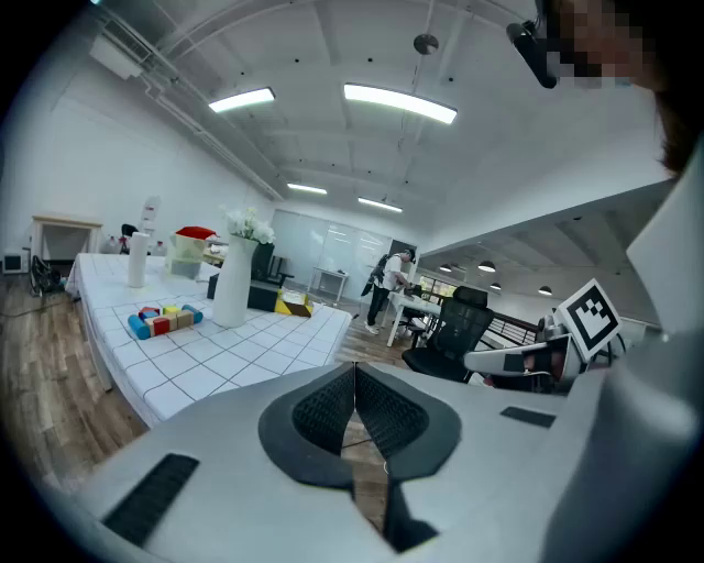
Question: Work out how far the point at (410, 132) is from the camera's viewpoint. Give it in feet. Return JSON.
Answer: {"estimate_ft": 8}

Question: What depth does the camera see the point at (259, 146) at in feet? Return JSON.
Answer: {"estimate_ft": 11}

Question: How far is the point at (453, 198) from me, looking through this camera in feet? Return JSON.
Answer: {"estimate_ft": 12}

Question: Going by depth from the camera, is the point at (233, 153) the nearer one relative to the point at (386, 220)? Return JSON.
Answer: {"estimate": true}

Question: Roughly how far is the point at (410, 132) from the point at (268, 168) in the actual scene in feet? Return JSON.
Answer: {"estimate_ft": 13}

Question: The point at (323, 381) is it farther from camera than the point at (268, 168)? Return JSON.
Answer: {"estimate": false}

